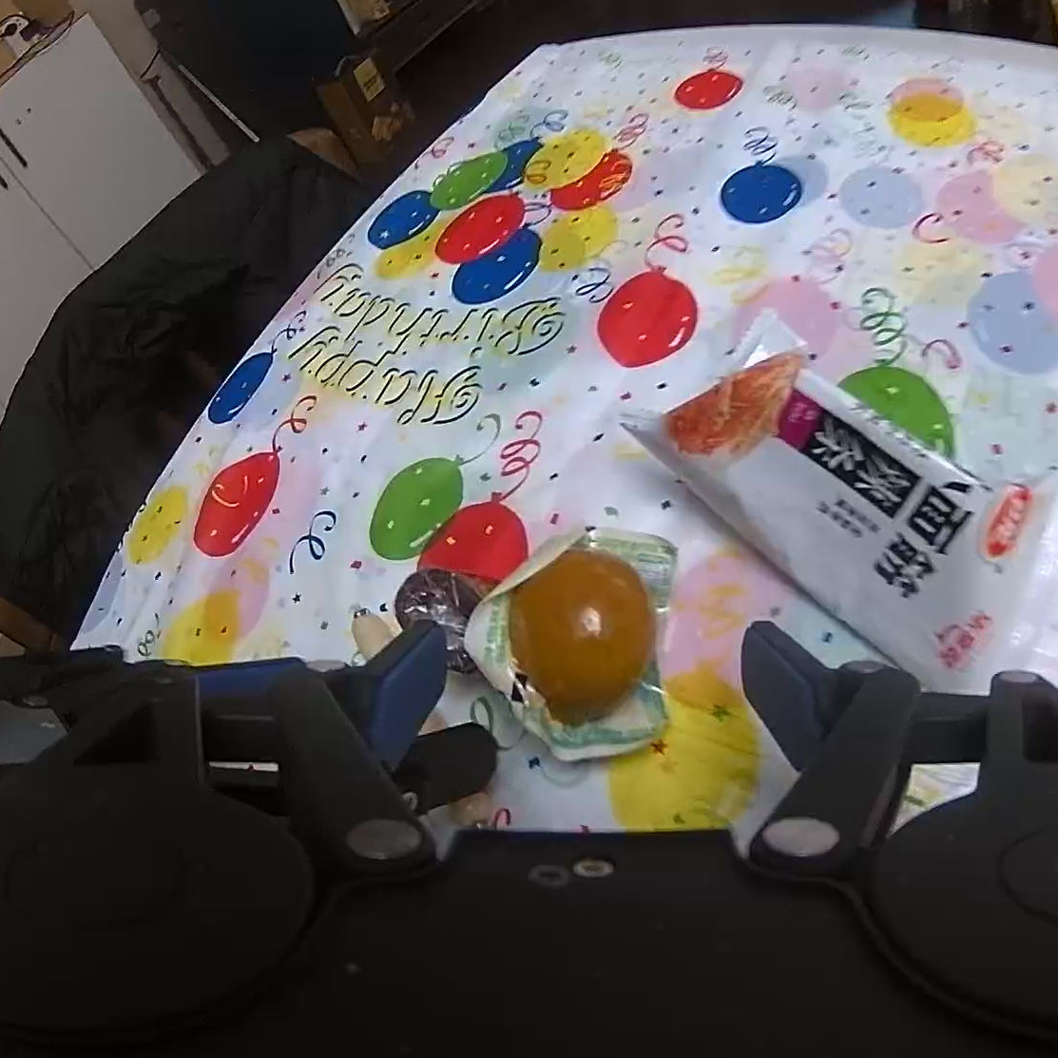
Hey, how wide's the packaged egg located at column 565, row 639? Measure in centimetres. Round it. 5 centimetres
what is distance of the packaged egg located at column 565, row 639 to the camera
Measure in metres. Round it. 0.17 metres
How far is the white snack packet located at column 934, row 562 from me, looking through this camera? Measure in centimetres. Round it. 16 centimetres
